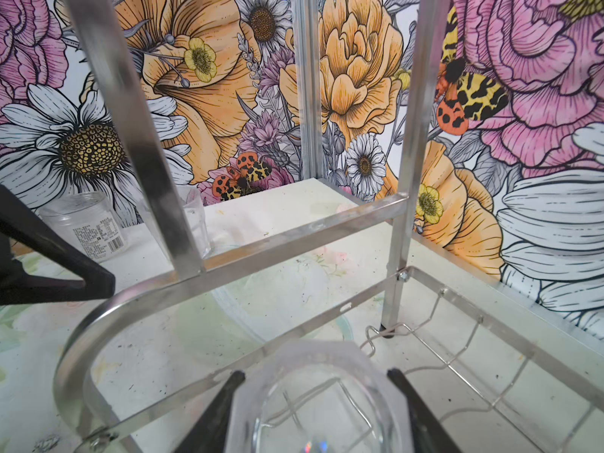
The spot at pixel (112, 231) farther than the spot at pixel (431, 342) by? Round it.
17 cm behind.
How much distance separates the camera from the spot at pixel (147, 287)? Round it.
13 cm from the camera.
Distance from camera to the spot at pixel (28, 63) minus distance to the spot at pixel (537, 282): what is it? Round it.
Something like 13 cm.
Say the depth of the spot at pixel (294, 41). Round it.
58 cm or so.
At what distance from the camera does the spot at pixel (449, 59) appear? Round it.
33 cm.
